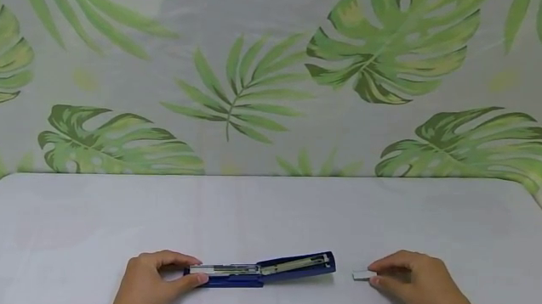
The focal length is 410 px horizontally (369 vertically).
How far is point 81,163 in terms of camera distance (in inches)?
29.45

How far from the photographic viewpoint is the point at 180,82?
0.595m

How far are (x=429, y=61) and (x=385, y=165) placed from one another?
0.256 meters

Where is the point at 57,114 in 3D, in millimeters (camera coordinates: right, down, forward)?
(-364, -69, 656)

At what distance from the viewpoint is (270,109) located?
2.188 ft

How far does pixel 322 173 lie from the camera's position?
2.675 ft

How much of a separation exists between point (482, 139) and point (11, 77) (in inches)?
30.91

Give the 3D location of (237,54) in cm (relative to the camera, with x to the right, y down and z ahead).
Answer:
(-4.7, -15.2, 56.4)

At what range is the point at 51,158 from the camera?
0.733 m

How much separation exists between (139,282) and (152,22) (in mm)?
390

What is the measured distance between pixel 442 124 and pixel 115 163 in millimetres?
576

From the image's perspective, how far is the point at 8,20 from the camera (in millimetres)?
508

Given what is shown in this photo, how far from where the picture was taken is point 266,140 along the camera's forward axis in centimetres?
72.0

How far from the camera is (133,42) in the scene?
539 mm

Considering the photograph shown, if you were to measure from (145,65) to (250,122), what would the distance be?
202 millimetres

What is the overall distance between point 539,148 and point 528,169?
5.8 centimetres

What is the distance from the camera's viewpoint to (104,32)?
0.527 metres

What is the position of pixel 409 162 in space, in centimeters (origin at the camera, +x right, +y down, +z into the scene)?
(24.8, 1.8, 79.8)
